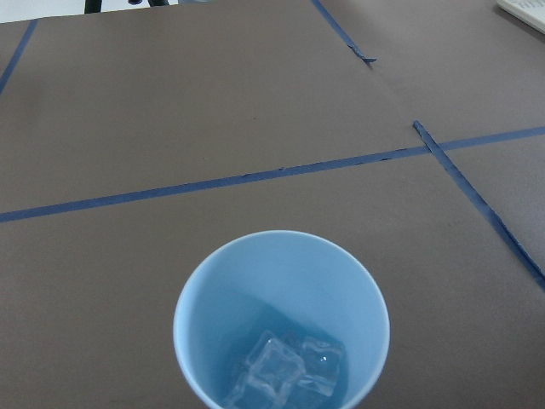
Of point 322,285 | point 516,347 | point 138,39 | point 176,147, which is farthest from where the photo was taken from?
point 138,39

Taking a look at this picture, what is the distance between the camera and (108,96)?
16.19 inches

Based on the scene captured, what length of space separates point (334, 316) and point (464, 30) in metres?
0.481

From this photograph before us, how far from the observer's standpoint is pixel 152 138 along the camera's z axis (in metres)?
0.361

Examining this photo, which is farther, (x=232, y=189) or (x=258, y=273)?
(x=232, y=189)

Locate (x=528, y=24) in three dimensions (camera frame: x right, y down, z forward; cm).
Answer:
(33.2, -23.8, 51.2)

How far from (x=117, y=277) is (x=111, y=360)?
0.184 ft

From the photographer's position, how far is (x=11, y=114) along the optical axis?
1.286 ft

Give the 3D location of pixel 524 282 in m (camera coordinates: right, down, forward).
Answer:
(0.160, 0.048, 0.251)

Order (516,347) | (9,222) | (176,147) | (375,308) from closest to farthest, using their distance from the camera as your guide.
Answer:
(375,308), (516,347), (9,222), (176,147)

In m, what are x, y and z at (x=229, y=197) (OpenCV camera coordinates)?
(-0.034, -0.007, 0.307)

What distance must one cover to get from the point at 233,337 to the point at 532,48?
0.500 meters

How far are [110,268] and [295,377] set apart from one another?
154mm

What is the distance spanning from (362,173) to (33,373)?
260 mm

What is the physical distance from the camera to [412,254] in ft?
0.877

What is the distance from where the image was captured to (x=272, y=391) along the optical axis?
0.165 metres

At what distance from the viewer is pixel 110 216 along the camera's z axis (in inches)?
11.67

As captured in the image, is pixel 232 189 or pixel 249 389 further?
pixel 232 189

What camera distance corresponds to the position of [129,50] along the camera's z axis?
48.2cm

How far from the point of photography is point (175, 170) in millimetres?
330

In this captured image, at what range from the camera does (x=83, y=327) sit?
235 millimetres

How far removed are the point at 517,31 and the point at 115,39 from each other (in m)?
0.515

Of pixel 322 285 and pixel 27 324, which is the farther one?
pixel 27 324
